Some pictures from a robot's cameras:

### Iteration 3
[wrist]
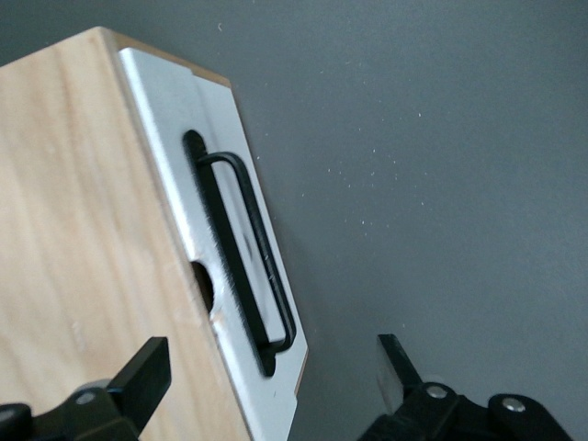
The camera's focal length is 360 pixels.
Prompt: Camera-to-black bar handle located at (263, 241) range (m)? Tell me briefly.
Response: Close to 0.267 m.


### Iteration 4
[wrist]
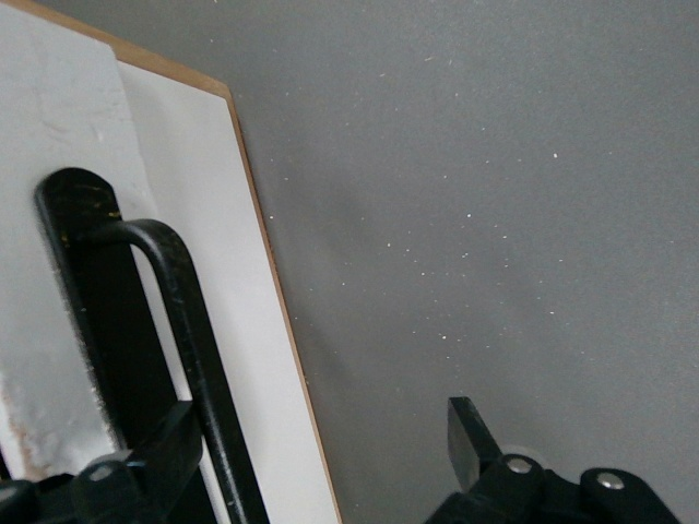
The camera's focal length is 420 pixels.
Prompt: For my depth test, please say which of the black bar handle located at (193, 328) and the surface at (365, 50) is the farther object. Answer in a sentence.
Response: The surface at (365, 50) is further away.


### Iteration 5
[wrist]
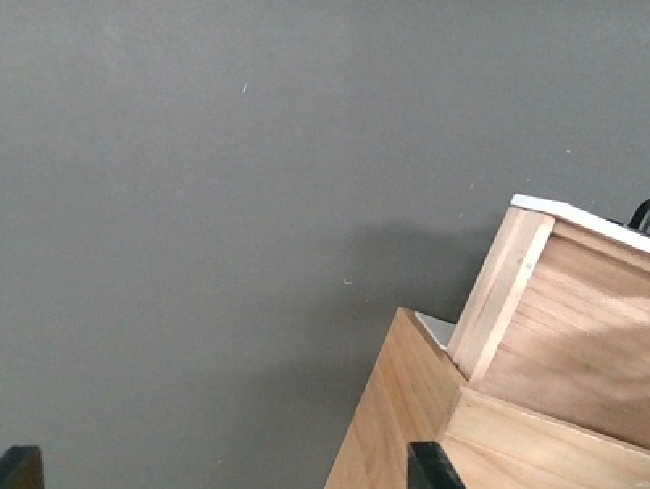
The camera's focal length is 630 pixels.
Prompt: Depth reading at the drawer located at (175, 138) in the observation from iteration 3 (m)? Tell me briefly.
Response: Looks like 0.246 m.

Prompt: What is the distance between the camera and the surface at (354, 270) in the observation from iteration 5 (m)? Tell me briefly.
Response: Roughly 0.608 m.

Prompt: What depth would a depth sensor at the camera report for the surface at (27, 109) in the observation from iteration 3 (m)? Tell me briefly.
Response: Estimated at 0.222 m.

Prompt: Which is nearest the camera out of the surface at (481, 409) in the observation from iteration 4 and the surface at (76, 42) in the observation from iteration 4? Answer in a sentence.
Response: That's the surface at (76, 42) in the observation from iteration 4.

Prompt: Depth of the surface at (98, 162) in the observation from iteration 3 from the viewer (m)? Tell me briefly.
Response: 0.221 m.

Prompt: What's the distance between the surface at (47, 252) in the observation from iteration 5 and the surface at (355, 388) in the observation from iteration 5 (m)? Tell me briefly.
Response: Best guess: 0.331 m.

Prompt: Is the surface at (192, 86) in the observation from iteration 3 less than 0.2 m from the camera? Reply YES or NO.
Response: NO.

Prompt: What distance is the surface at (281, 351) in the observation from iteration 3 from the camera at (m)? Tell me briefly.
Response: Somewhere near 0.291 m.

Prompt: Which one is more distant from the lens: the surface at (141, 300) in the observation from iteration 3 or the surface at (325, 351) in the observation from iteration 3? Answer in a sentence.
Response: I think the surface at (325, 351) in the observation from iteration 3.

